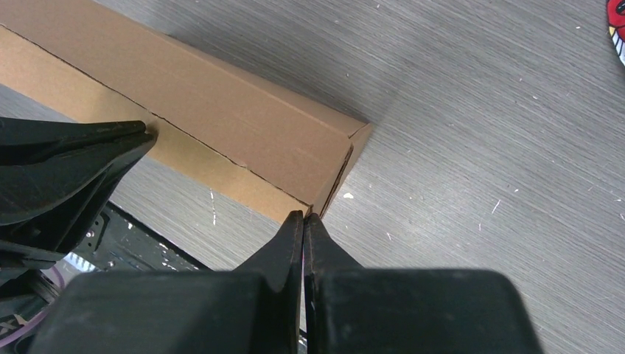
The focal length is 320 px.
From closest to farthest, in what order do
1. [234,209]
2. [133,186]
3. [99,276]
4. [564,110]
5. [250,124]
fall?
1. [99,276]
2. [250,124]
3. [564,110]
4. [234,209]
5. [133,186]

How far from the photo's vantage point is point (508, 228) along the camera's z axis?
33.0 centimetres

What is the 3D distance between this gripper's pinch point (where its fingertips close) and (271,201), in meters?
0.05

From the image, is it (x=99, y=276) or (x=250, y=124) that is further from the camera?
(x=250, y=124)

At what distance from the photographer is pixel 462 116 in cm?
31.6

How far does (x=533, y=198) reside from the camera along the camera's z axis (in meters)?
0.32

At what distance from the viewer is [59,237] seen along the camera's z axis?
14.9cm

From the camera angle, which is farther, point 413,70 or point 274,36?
point 274,36

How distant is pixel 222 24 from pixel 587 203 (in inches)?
16.46

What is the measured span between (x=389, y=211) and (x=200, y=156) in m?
0.23

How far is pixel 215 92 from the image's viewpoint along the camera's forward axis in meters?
0.19

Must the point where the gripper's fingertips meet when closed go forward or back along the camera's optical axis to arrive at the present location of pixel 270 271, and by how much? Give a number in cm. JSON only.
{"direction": "back", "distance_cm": 7.0}

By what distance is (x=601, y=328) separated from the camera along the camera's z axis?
33.1 cm

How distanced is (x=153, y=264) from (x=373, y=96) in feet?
1.24

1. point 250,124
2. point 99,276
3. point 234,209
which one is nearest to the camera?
point 99,276

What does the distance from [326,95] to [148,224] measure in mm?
302

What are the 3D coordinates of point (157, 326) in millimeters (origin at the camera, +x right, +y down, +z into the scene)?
(-15, 14, 30)

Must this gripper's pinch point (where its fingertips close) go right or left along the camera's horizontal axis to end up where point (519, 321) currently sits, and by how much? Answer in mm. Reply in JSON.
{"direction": "right", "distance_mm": 24}

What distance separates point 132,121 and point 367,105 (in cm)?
22.8

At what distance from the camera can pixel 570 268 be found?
0.33 m

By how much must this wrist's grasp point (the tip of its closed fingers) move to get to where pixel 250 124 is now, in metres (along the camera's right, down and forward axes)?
(-0.031, -0.051, 0.035)

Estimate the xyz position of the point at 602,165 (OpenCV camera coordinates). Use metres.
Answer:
(0.278, -0.015, 0.298)

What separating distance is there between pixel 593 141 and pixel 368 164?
0.21m

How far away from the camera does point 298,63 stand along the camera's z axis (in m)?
0.34

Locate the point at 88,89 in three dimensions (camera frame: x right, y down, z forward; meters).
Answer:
(-0.143, -0.059, 0.205)

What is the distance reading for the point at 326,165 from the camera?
0.570 ft

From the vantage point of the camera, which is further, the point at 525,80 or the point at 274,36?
the point at 274,36
